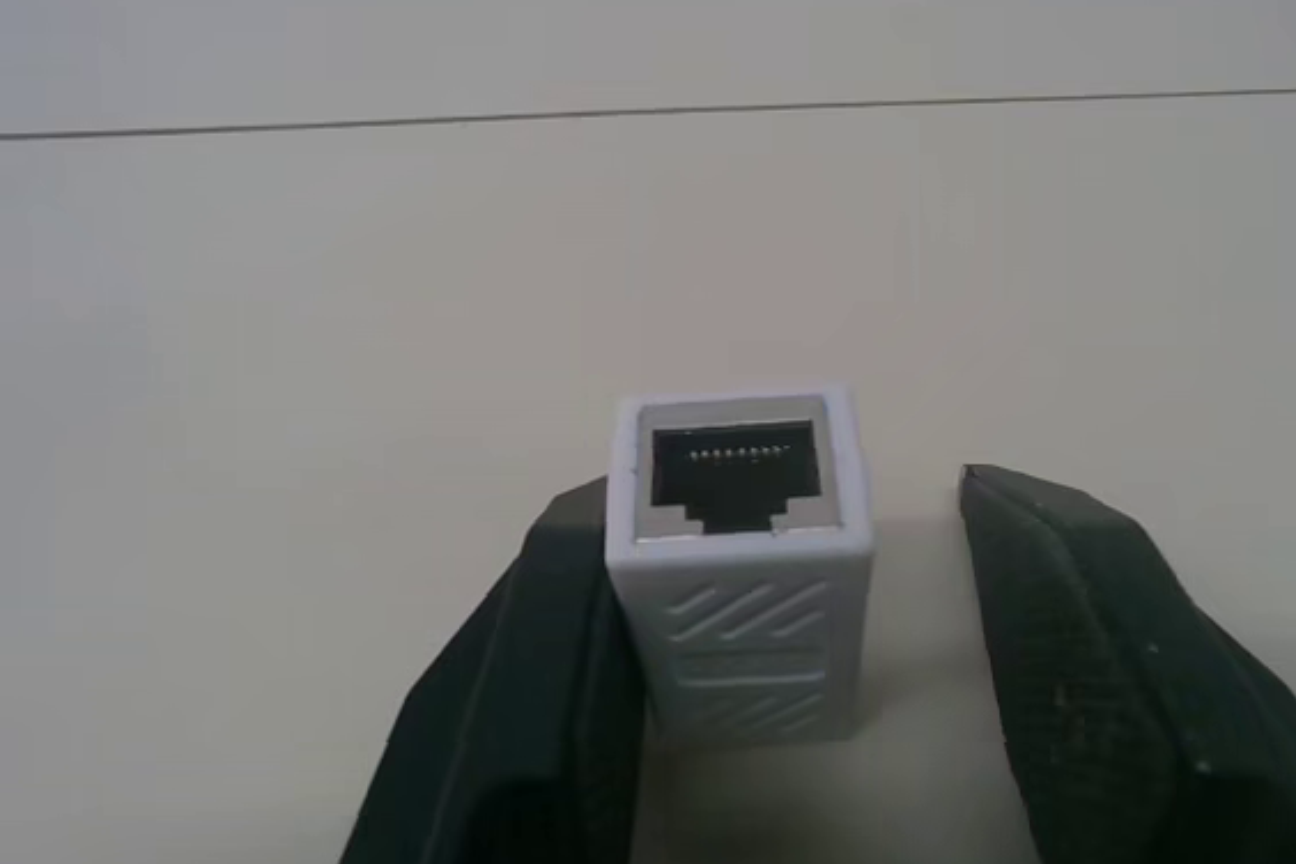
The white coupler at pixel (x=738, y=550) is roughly 2 centimeters across.
